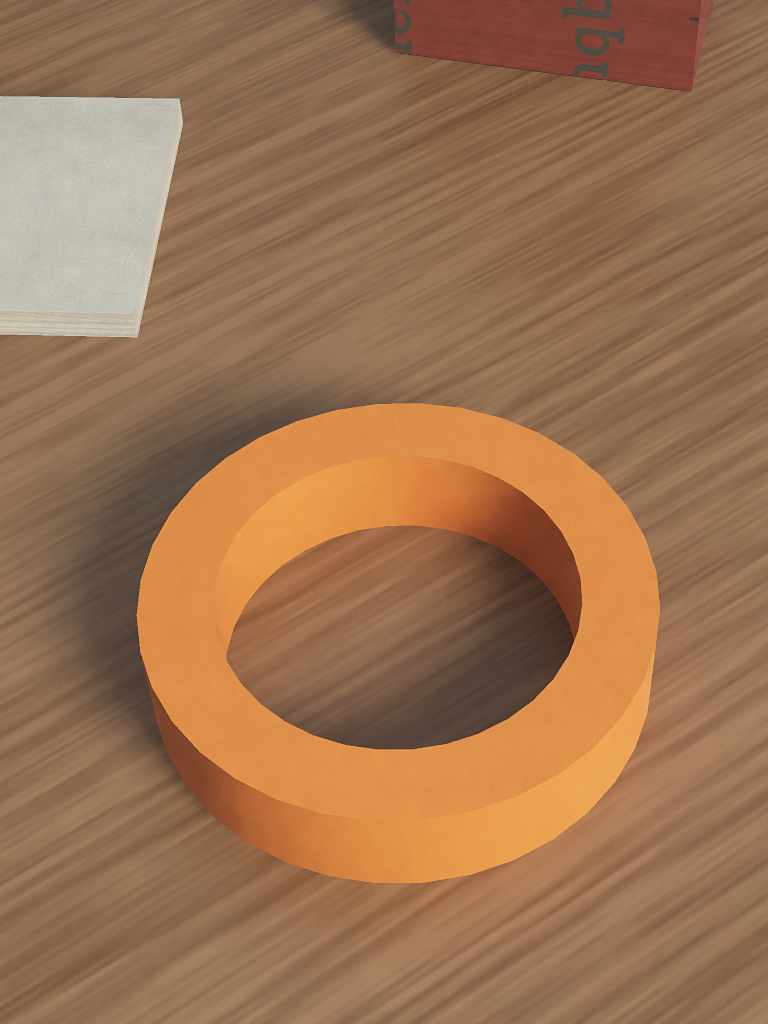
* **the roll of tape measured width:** 4 inches.
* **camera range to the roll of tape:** 14 inches.
